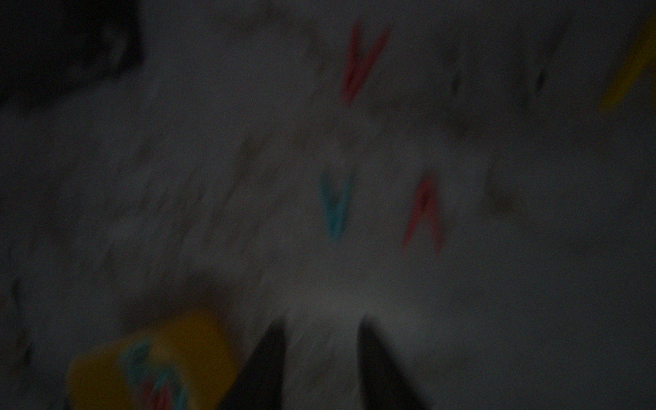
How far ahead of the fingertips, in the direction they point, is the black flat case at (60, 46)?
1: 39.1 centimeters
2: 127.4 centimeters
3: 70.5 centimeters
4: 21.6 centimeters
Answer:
4
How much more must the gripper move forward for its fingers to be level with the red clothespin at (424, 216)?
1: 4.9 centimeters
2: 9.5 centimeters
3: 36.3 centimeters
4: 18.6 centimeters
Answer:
2
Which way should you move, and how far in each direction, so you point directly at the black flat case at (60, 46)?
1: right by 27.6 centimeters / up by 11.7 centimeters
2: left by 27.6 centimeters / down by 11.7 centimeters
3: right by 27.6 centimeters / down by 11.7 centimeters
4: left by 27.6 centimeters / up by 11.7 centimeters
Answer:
4
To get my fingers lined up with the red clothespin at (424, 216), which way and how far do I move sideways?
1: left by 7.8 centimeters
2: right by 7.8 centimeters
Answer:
2
